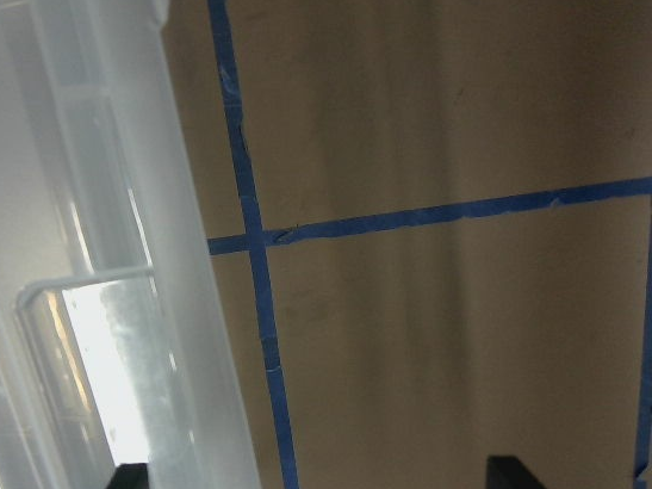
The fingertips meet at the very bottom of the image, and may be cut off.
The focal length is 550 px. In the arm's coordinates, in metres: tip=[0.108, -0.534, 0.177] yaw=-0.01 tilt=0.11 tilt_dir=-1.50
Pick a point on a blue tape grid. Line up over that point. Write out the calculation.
Blue tape grid: pixel (253, 242)
Where the gripper would land: (290, 301)
Offset right in the picture: about -0.021 m
Offset up in the picture: about 0.038 m
Picture right, in the arm's axes = (cos(yaw), sin(yaw)) = (cos(-0.01), sin(-0.01)) = (1.000, -0.010)
Picture up, in the arm's axes = (-sin(yaw), cos(yaw)) = (0.010, 1.000)
Move = offset right * picture right + offset up * picture up = -0.021 * (1.000, -0.010) + 0.038 * (0.010, 1.000) = (-0.021, 0.038) m
Goal = tip + move = (0.108, -0.534) + (-0.021, 0.038) = (0.087, -0.496) m
Distance to move = sqrt((-0.021)^2 + 0.038^2) = 0.043 m
Lined up before the move (within 0.02 m)? 0.043 >= 0.02, so no
